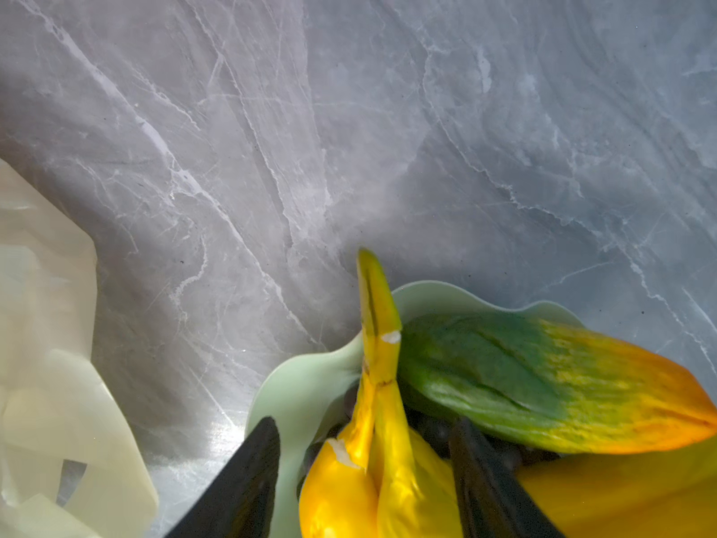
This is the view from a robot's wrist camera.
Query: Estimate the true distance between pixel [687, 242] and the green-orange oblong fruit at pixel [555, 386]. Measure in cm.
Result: 21.0 cm
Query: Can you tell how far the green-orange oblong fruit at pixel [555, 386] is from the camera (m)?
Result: Maybe 0.106 m.
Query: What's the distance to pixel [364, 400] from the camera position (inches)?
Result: Approximately 4.3 in.
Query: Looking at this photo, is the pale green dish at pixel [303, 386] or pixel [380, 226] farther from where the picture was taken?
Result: That's pixel [380, 226].
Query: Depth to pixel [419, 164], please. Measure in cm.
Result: Its depth is about 19.1 cm.
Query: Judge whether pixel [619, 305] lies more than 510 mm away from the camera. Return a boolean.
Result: False
